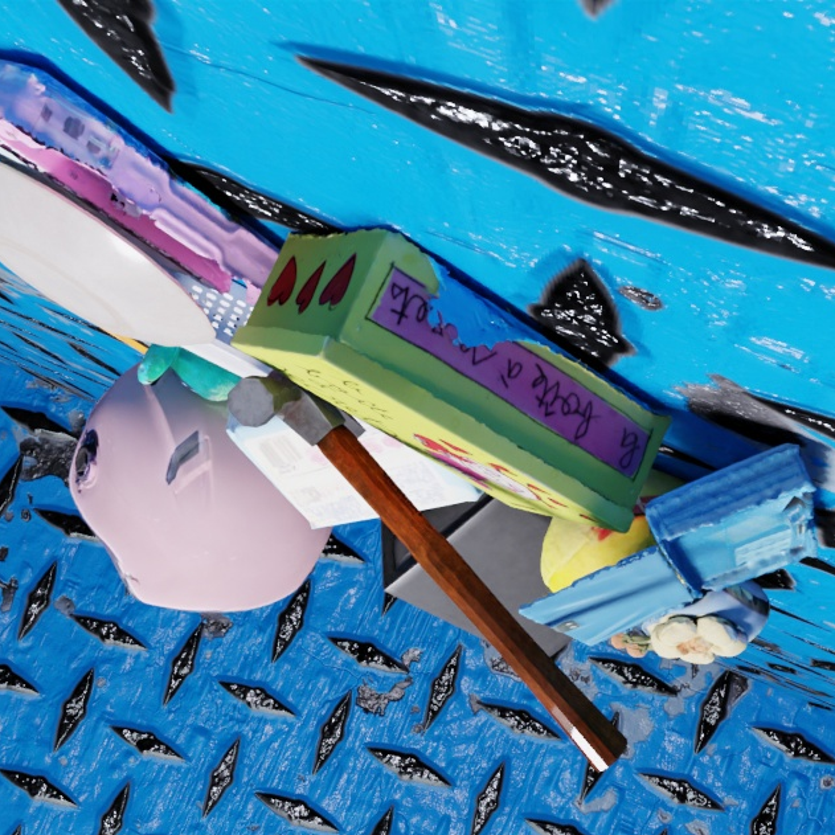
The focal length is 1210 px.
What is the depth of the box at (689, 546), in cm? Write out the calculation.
Edge pixels: (520, 612), (816, 488)
Actual size ≈ 19.6 cm
Size in the image = √((816 − 520)² + (612 − 488)²) = 321 px
Depth = focal length × actual size ÷ size in the image = 1210 × 19.6 ÷ 321 = 73.9 cm
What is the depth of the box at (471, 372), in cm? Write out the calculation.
Edge pixels: (274, 263), (643, 486)
Actual size ≈ 24.0 cm
Size in the image = √((643 − 274)² + (486 − 263)²) = 431 px
Depth = focal length × actual size ÷ size in the image = 1210 × 24.0 ÷ 431 = 67.4 cm
